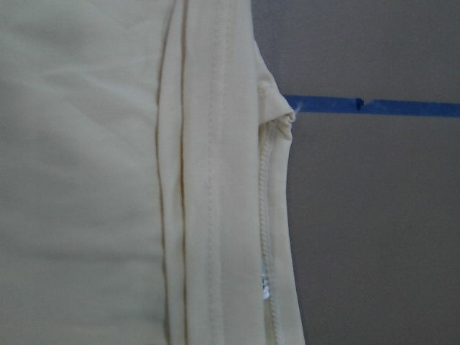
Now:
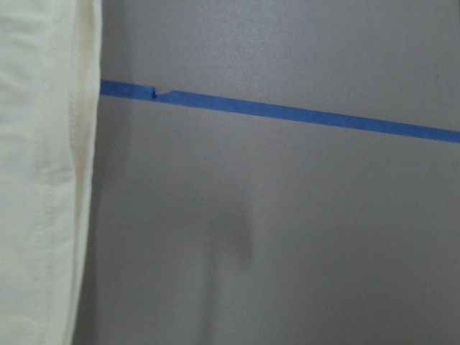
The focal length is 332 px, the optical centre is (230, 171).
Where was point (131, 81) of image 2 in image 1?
[335, 94]
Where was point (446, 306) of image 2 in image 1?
out of view
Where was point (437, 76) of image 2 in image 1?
out of view
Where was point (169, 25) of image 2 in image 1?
[356, 30]
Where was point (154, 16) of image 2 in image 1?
[341, 21]
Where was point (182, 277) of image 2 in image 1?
[416, 294]
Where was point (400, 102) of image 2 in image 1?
out of view
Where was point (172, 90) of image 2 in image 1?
[371, 99]
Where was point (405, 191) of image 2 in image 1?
out of view
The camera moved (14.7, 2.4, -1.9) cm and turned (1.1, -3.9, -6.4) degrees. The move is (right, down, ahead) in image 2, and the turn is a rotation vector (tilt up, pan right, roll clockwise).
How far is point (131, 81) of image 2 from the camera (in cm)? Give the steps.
Same point in image 1: (335, 94)
Lens distortion: small
With the camera's turn undone = (335, 94) rotated by (-1.1, 3.9, 6.4) degrees = (368, 113)
Shift in x = 368 - 131 = 237 px
Pixels from centre = 368 - 230 = 138 px
Depth = (focal length * move right - pixels from centre * move ahead) / shift = (332 * 14.7 - 138 * (-1.9)) / 237 = (4880.4 - (-262.2)) / 237 = 5142.6 / 237 = 21.7 cm
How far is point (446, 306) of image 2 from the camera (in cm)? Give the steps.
Same point in image 1: out of view, so can't triangulate
Estimated depth ~ 25.5 cm
